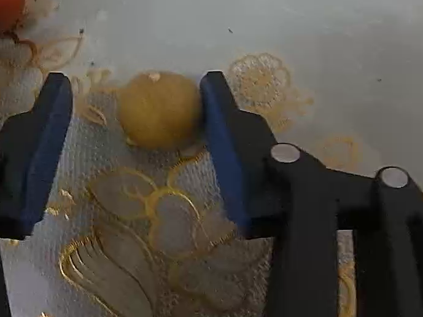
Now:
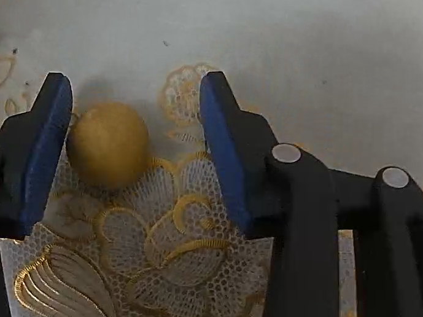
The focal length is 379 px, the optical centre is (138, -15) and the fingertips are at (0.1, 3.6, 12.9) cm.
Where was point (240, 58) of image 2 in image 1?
[299, 48]
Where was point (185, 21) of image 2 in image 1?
[248, 10]
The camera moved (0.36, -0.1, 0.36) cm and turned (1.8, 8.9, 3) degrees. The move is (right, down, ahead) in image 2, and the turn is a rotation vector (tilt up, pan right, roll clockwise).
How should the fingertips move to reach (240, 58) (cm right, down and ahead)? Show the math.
Match in image 1: (299, 48)
Lens distortion: too large to triangulate
Estimated depth: about 13.9 cm
Right of the camera: about 3.9 cm
Down from the camera: about 2.8 cm
Offset = (right, down, depth) - fingertips = (3.9, 2.8, 13.9) - (0.1, 3.6, 12.9) = (3.8, -0.8, 1.0) cm
If I closed now, would that point be between the fingertips? maybe
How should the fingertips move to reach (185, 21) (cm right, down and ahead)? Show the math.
Match in image 1: (248, 10)
Lens distortion: small
With the camera's turn undone = (248, 10) rotated by (-1.8, -8.9, -3) degrees = (188, 17)
Parallax in y = 17 - 21 = -4 px, too small to triangulate
Estimated depth: about 15.4 cm
Right of the camera = (x - centre x) * depth / focal length = (185 - 138) * 15.4 / 379 = 1.9 cm
Down from the camera = (y - centre y) * depth / focal length = (21 - (-15)) * 15.4 / 379 = 1.5 cm
Offset = (right, down, depth) - fingertips = (1.9, 1.5, 15.4) - (0.1, 3.6, 12.9) = (1.8, -2.1, 2.5) cm
If I closed now, would that point be between the fingertips? no
